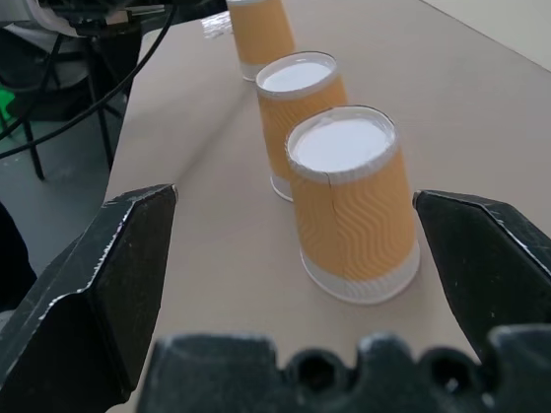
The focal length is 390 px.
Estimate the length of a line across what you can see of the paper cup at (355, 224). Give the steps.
Physical size ≈ 10.3 cm
Edges: (338, 108), (367, 302)
Size in the image = √((367 - 338)² + (302 - 108)²) = 196 px
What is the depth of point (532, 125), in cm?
28.2
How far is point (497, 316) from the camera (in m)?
0.072
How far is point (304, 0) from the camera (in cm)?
62.7
